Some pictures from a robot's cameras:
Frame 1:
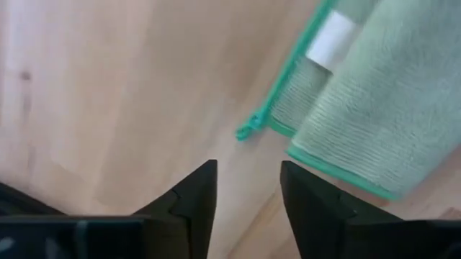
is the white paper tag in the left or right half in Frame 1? Right
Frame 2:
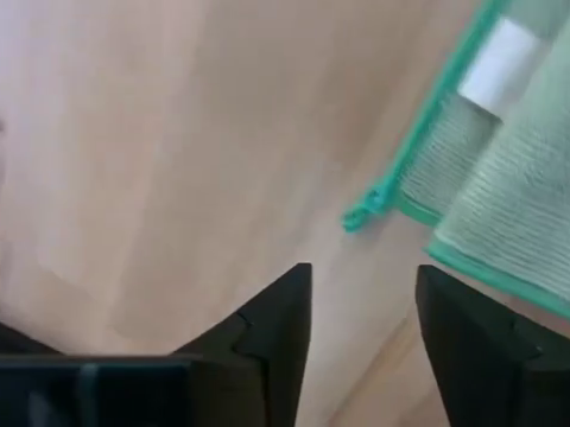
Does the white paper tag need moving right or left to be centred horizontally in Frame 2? Left
